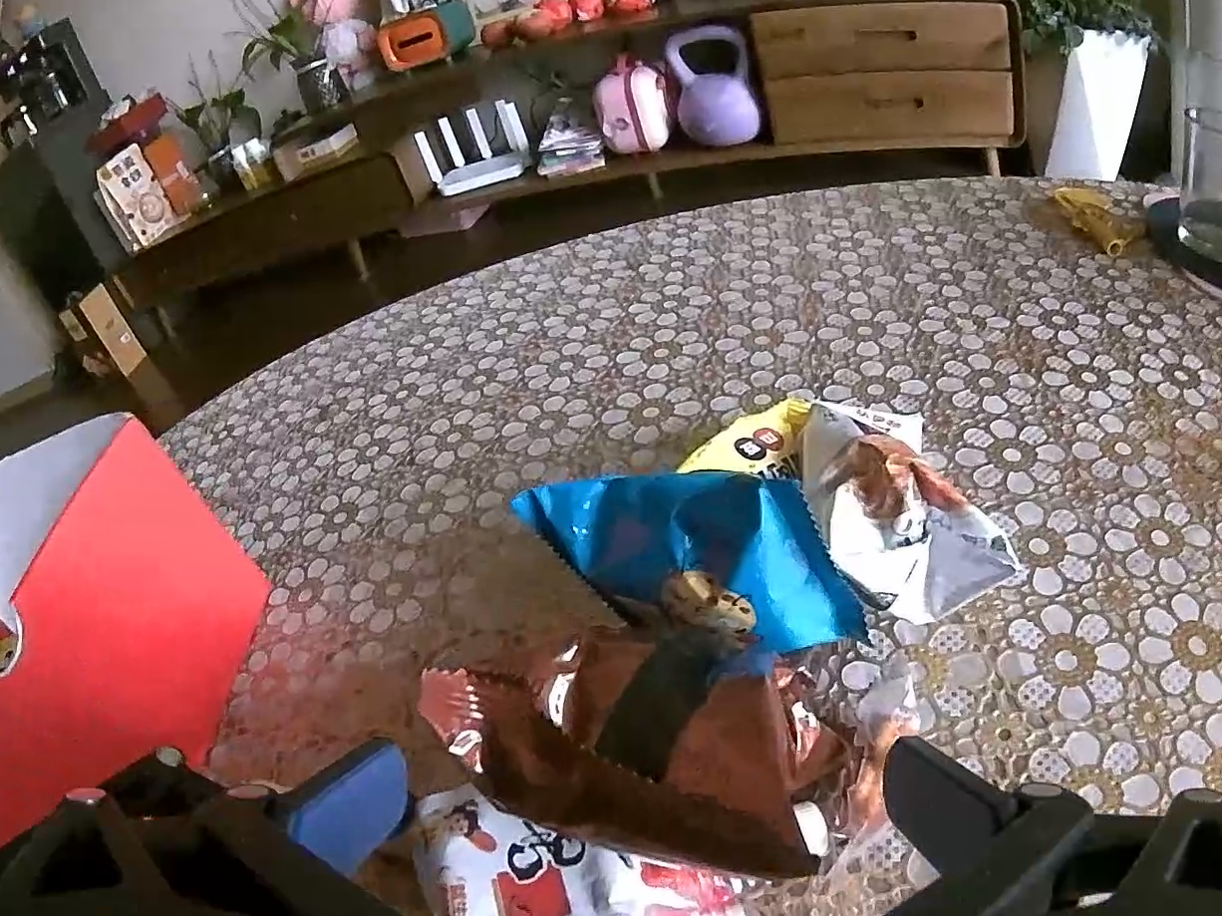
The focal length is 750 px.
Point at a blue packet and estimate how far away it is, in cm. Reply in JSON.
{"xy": [717, 551], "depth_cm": 17.7}
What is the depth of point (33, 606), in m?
0.186
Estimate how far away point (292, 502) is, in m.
0.356
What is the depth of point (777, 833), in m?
0.116
